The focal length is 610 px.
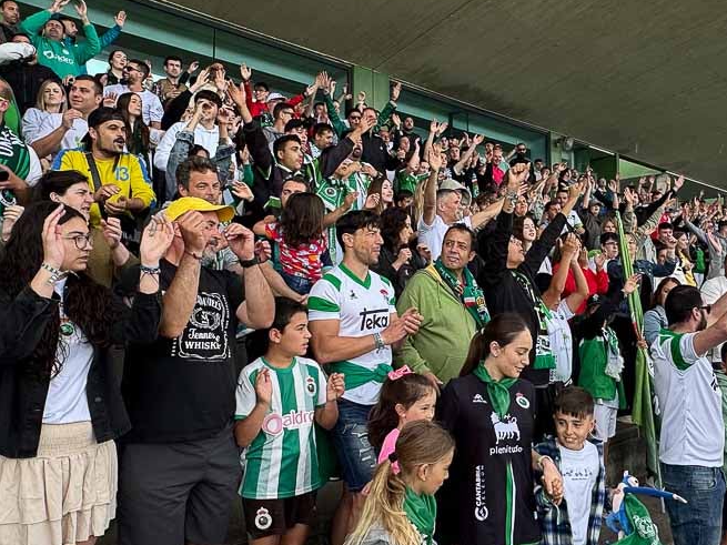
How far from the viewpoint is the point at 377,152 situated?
834 cm

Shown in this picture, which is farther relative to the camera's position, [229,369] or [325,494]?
[325,494]

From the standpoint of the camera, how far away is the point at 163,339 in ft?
9.40

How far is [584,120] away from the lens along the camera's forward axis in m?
17.4

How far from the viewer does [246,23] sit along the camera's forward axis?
12797 millimetres

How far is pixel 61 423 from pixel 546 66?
14.5 m

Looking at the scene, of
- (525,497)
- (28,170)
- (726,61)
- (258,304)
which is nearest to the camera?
(525,497)

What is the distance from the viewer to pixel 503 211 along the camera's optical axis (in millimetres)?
5483

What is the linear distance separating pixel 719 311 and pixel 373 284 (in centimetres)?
219

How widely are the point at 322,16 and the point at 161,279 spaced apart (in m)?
10.9

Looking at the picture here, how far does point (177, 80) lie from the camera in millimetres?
9173

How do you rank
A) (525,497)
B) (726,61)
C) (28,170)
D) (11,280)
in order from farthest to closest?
(726,61) → (28,170) → (525,497) → (11,280)

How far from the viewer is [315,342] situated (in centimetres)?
362

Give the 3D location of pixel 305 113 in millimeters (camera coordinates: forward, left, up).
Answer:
(8935, 739, 2188)

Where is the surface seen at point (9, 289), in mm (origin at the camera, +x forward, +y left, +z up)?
(2394, 1269, -75)

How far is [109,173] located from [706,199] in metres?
24.4

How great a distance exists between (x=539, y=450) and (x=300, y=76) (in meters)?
12.2

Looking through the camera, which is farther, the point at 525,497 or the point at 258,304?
the point at 258,304

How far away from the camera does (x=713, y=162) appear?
68.7ft

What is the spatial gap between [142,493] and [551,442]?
6.67 ft

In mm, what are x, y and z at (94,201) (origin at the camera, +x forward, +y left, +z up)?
(2908, 1169, 299)

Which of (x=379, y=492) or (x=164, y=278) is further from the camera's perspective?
(x=164, y=278)

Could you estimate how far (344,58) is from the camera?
14.0m
